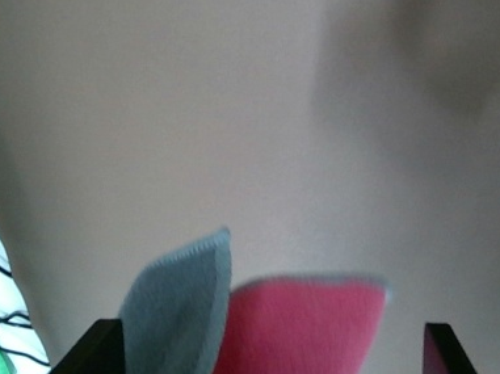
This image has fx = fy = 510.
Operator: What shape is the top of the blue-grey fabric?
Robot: It rises to a pointed corner.
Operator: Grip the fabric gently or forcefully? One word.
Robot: Gently
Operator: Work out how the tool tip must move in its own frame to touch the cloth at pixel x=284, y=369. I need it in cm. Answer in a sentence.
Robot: It needs 0.1 centimeters to the right, 1.7 centimeters down and 0.7 centimeters forward.
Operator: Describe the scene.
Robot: Blue-grey and pinkish-red fabric stands up at the bottom of the view, between dark gripper tips. Behind it is a plain, pale grey surface with a soft shadow at the upper right. Some dark cables show against a bright area at the lower left.
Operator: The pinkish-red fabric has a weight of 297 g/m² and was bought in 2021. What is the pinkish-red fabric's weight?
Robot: Its weight is 297 g/m².
